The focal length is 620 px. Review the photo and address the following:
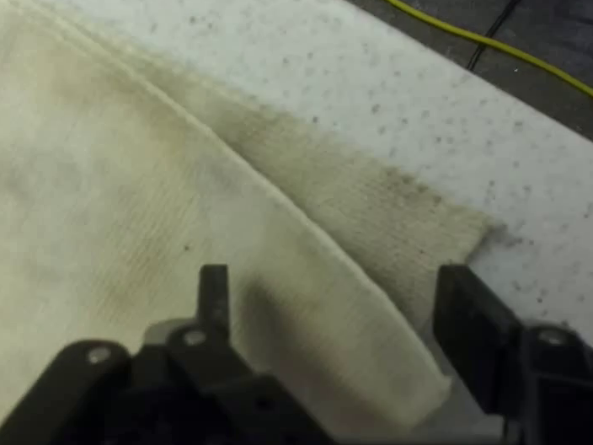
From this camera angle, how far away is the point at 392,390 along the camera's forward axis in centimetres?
17.5

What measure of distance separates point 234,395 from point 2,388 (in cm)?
14.4

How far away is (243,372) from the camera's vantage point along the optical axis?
11.1 cm

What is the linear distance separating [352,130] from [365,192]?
1.8 centimetres

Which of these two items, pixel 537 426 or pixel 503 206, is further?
pixel 503 206

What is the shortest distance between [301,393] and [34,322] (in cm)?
9.2

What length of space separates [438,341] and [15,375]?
0.139 metres

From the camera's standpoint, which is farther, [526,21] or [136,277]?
[526,21]

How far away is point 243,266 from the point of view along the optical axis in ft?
0.594

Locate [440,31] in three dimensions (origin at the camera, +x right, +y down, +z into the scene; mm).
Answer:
(221, -299, 1006)

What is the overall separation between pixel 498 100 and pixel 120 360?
0.120 metres

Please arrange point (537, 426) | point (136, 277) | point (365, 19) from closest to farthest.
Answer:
point (537, 426) < point (365, 19) < point (136, 277)

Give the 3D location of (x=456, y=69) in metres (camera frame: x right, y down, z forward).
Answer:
(0.042, -0.041, 0.172)

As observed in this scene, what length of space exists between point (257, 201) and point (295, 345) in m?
0.043

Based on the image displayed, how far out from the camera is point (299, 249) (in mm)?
177

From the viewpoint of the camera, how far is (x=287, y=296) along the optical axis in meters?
0.178

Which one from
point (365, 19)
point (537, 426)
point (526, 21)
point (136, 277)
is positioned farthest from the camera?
point (526, 21)

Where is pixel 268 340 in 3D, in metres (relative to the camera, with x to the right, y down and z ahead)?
(-0.009, 0.034, 0.181)

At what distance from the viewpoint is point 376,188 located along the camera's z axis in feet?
0.587

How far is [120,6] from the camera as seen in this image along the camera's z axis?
0.176 metres

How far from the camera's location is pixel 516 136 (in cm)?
17.3

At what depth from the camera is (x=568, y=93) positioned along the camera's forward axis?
3.299 ft

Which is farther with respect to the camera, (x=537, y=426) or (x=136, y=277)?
(x=136, y=277)
